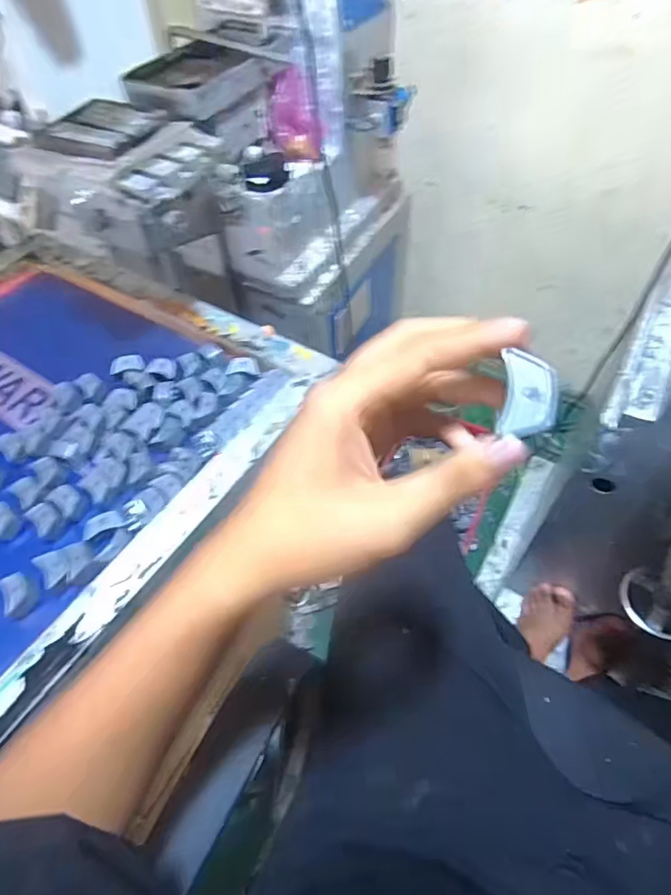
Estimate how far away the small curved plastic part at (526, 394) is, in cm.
21.6
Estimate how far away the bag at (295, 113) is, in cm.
66.5
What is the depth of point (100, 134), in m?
0.497
